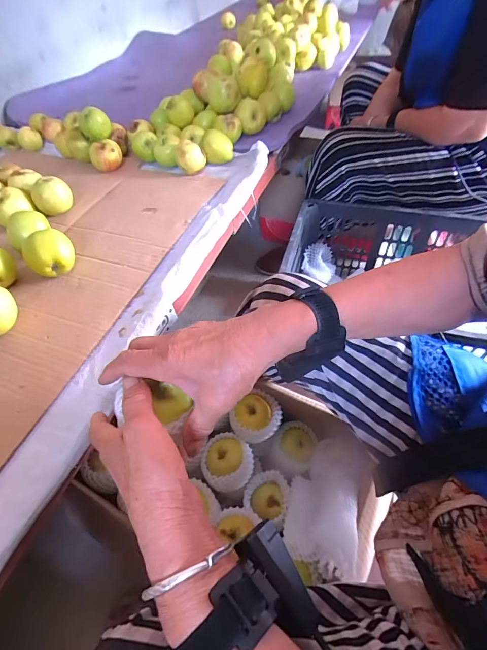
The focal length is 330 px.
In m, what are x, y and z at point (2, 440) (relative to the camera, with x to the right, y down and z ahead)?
(-0.250, 0.120, 0.346)

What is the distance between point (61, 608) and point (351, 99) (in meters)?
1.32

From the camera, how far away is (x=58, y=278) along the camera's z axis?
1.604 feet

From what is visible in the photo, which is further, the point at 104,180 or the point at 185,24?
the point at 185,24

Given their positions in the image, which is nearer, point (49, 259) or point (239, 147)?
point (49, 259)

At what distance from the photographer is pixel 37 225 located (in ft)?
1.62

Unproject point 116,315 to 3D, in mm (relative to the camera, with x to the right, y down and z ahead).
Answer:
(-169, -13, 444)

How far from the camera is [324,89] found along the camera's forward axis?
87.1 centimetres

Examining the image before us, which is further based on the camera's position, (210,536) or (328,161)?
(328,161)

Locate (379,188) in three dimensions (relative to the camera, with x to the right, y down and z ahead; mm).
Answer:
(299, -301, 734)

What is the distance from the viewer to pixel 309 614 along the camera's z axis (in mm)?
231

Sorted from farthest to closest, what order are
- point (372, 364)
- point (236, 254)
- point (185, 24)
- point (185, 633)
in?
point (185, 24) → point (236, 254) → point (372, 364) → point (185, 633)

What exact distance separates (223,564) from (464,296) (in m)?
0.28

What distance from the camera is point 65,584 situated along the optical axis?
579 mm

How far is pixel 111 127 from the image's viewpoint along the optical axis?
2.204 ft

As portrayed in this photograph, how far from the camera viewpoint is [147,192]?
2.017 ft

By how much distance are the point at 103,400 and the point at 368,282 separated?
0.30 meters

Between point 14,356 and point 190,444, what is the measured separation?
26.9cm

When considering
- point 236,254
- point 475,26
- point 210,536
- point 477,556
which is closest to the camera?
point 210,536

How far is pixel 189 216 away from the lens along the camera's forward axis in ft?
1.86

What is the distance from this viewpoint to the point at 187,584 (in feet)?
0.63

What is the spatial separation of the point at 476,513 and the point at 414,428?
94 mm

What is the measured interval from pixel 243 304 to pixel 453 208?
0.58 m
